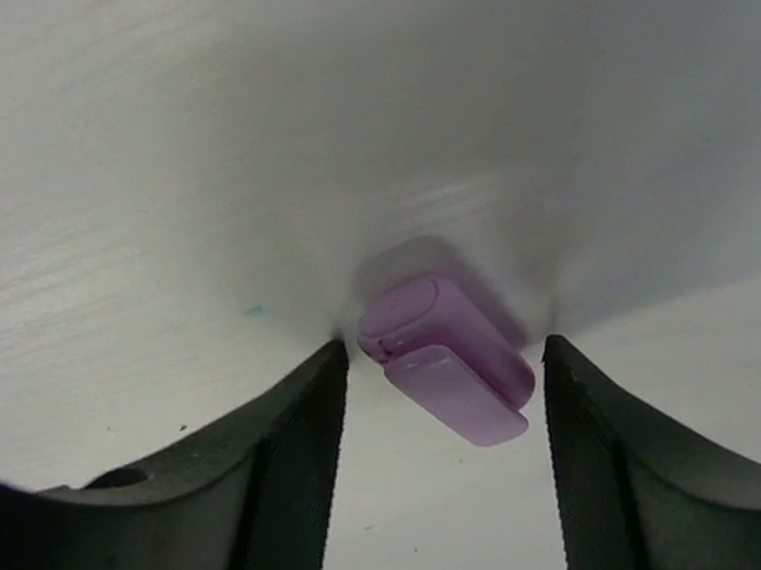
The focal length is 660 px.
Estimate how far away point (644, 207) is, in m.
0.123
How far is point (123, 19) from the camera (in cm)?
9.0
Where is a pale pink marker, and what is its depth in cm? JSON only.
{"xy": [443, 354], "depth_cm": 12.7}
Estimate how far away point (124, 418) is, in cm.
16.2
